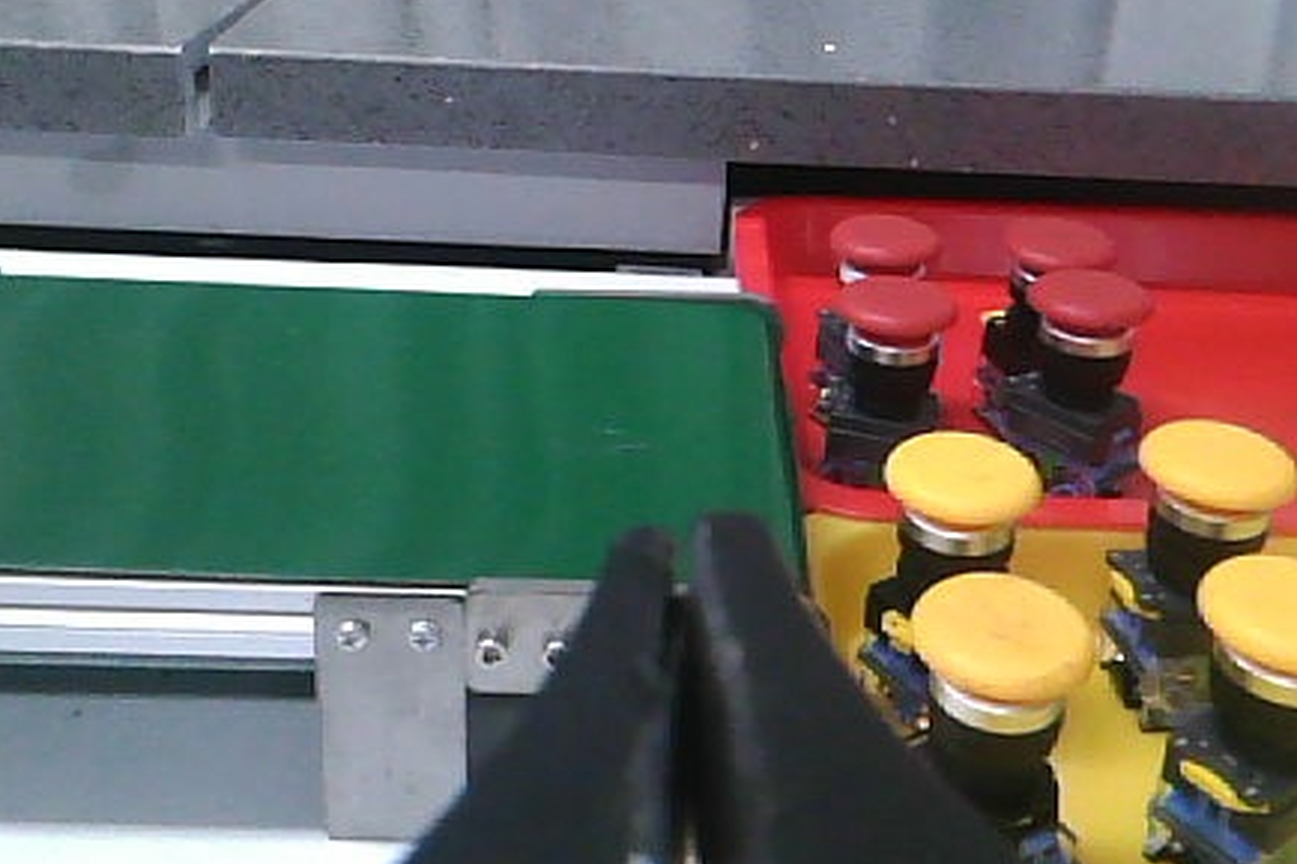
Query: How wide is the yellow button at 996,635 from the gripper's point of view? In cm, please.
Result: It's about 4cm across.
